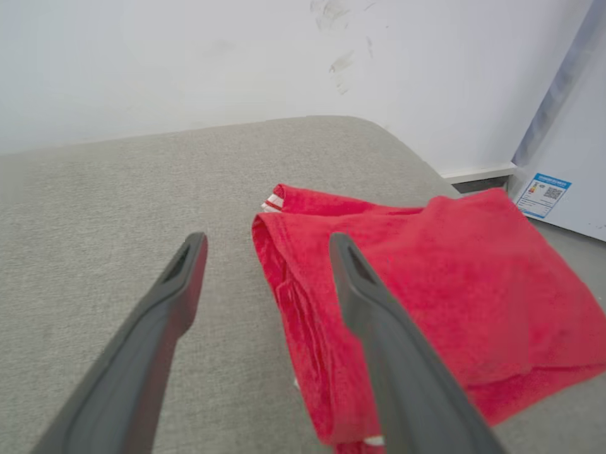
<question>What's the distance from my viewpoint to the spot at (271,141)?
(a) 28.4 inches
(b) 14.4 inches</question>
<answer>b</answer>
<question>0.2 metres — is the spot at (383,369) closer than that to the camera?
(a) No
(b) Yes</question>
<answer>b</answer>
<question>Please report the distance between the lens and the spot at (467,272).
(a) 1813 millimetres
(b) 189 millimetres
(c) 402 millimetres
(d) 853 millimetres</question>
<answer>b</answer>
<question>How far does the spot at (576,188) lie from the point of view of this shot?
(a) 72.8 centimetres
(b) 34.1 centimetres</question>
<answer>a</answer>
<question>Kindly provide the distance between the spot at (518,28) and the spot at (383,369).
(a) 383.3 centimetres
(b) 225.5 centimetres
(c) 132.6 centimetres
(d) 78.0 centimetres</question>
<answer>d</answer>
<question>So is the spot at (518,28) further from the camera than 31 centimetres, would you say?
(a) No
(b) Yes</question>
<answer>b</answer>
